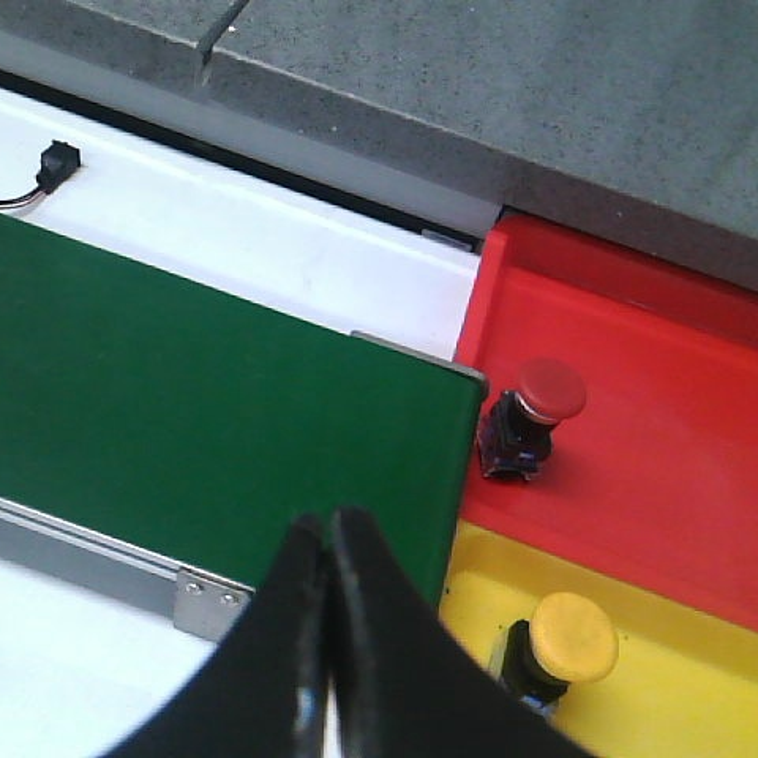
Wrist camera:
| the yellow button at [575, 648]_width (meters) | 0.037 |
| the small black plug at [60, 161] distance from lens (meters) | 0.537 |
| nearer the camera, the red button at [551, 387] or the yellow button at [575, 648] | yellow button |
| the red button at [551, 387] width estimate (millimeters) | 36 |
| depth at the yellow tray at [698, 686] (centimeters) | 40.9 |
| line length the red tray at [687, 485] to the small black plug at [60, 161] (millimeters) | 463 |
